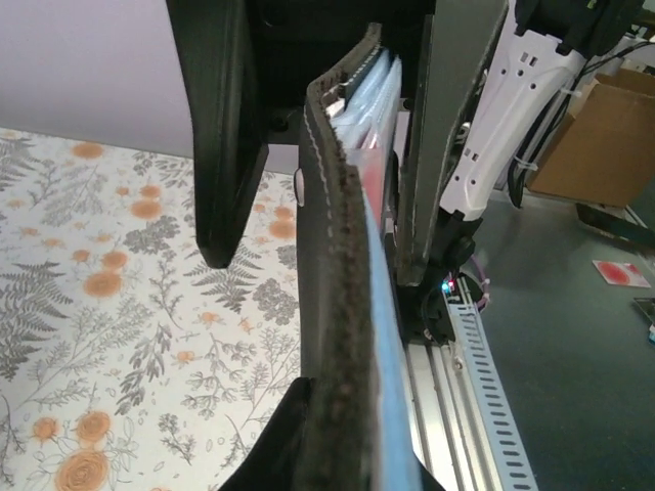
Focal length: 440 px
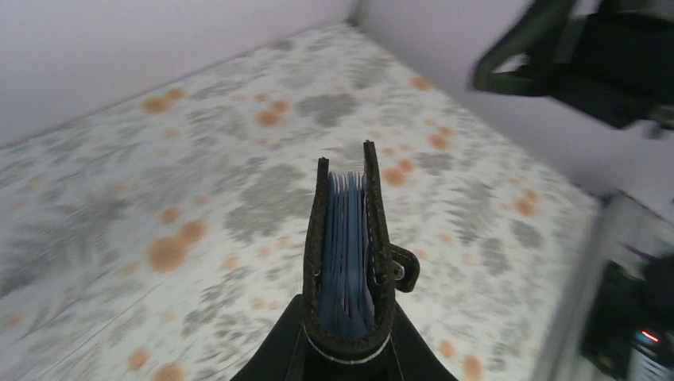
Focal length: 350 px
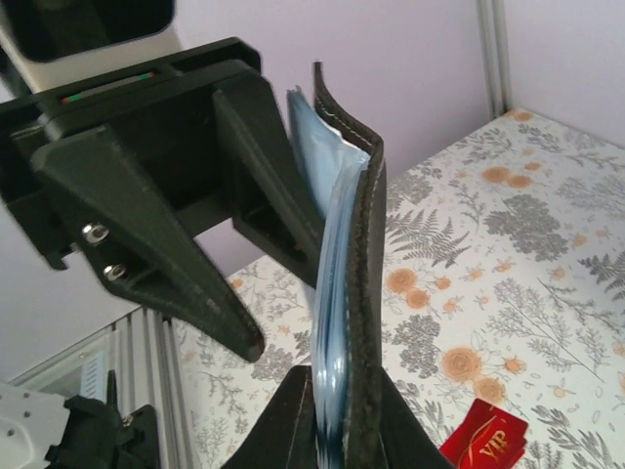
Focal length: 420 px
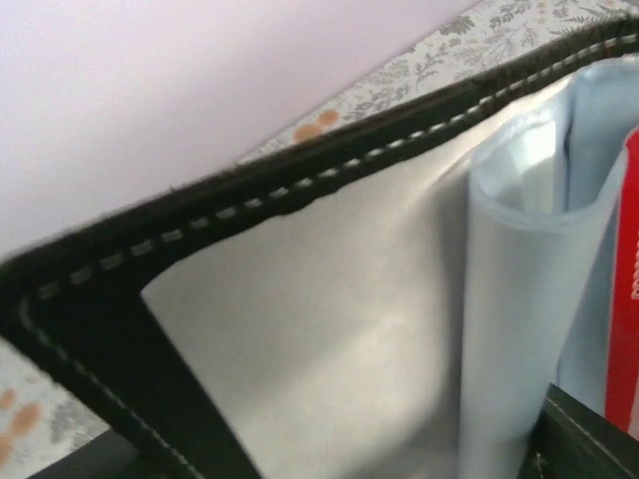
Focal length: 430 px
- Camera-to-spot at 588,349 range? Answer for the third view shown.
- approximately 409 mm
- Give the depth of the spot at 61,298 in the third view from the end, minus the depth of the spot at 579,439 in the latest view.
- 311 mm
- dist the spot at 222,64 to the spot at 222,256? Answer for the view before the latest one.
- approximately 588 mm
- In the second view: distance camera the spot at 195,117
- approximately 560 mm
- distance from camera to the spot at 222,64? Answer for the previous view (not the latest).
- approximately 153 mm
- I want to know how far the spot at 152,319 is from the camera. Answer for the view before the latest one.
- approximately 705 mm
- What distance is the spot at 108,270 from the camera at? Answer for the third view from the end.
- approximately 400 mm
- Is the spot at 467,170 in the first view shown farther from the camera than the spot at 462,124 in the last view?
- yep
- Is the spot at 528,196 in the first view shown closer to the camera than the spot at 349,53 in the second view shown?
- nope
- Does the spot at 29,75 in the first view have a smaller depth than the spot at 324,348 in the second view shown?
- nope
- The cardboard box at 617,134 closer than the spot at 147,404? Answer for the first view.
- nope
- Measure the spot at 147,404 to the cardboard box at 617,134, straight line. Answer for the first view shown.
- approximately 885 mm
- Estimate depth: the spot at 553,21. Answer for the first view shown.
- approximately 416 mm
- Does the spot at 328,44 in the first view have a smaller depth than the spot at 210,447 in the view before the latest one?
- yep
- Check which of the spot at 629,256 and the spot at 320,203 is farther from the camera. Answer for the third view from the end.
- the spot at 629,256
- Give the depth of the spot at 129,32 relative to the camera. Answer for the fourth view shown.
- approximately 425 mm
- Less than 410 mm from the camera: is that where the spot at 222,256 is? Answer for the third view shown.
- nope
